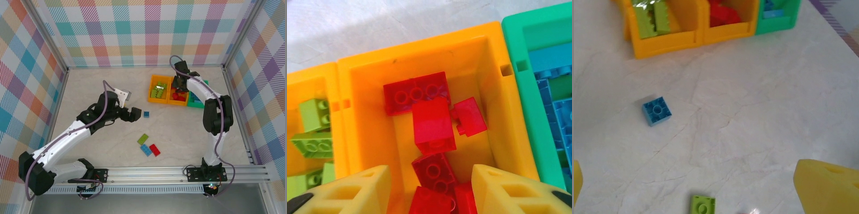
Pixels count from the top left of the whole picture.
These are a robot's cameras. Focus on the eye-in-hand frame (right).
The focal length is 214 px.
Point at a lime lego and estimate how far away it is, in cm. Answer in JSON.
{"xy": [702, 210], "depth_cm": 28.0}
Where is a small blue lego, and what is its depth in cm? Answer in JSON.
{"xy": [657, 110], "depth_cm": 31.0}
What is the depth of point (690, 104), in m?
0.35
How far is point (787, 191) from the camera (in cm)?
33.5
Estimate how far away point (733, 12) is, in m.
0.41
